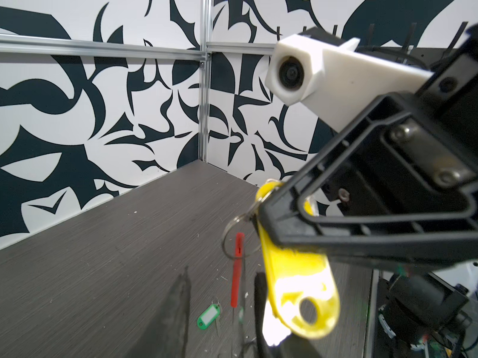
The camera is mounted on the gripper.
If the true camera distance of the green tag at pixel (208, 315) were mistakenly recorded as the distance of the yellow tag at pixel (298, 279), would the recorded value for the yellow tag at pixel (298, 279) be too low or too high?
too high
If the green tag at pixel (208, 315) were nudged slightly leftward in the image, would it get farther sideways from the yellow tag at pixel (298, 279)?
yes
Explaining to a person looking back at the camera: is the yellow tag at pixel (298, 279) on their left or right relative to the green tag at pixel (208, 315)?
left
